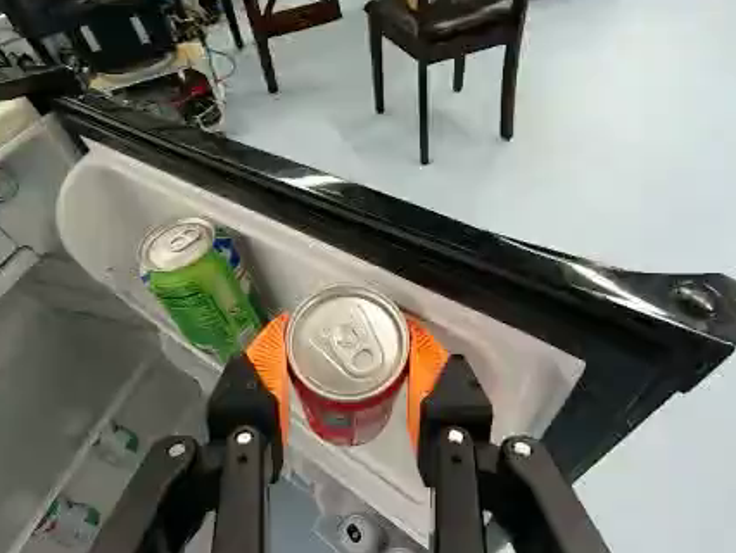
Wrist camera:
Operator: Depth check: which is nearer the camera, point [548, 185] or point [190, 476]? Tell me briefly.
Robot: Point [190, 476] is closer to the camera.
Operator: Depth check: which is nearer the camera, point [617, 52] or point [491, 502]? Tell me briefly.
Robot: Point [491, 502] is closer to the camera.
Operator: Depth check: which is nearer the camera, point [622, 479] or point [372, 154]? Tell me briefly.
Robot: Point [622, 479] is closer to the camera.
Operator: How far away does point [705, 182] sit from the point where this was shot? Tell me briefly.
Robot: The depth is 1.32 m.
Operator: If I drew a straight line from point [705, 182] to point [622, 479], how long would it be? Tell me briefly.
Robot: 1.02 m
Operator: Say how far point [617, 52] is from point [190, 476]. Tell me briefly.
Robot: Close to 2.43 m.
Operator: Find the real distance, not the image one, between point [491, 502] and point [372, 154]. Tell me briefly.
Robot: It comes to 1.59 m.
